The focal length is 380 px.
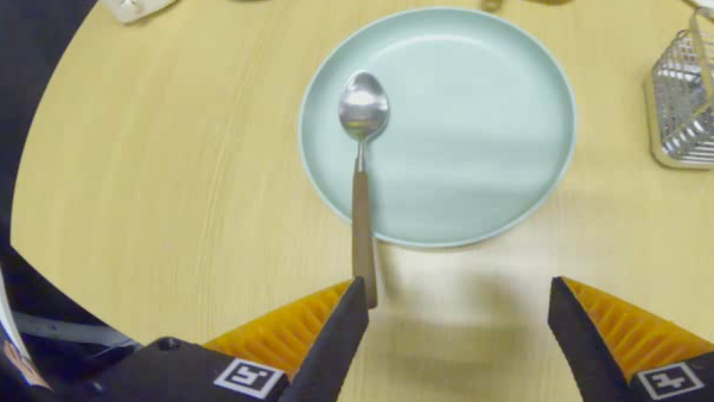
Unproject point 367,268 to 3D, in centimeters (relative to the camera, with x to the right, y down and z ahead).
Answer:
(0.4, 4.4, 21.7)

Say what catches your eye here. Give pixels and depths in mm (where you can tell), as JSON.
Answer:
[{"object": "pale green plate", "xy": [486, 161], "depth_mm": 257}, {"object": "wire cutlery holder", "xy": [712, 103]}, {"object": "spoon", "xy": [362, 161], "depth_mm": 259}]

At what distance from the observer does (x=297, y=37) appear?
34.1cm

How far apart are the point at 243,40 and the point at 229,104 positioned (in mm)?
87

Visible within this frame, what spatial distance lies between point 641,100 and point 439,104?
0.564 ft

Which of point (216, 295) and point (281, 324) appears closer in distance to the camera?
point (281, 324)

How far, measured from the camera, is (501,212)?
0.241 m

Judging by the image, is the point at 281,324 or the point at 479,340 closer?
the point at 281,324

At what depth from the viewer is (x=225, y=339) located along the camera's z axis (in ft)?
0.363

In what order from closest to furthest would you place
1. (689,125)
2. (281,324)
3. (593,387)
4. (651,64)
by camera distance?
(593,387) → (281,324) → (689,125) → (651,64)

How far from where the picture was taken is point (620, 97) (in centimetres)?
24.4

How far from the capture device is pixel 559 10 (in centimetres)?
28.0

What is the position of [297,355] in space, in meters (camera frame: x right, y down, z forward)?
(-0.021, 0.053, 0.105)

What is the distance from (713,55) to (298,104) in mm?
364

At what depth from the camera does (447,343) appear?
237 mm

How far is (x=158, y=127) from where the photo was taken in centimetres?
35.8

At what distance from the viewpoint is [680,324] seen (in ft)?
0.622
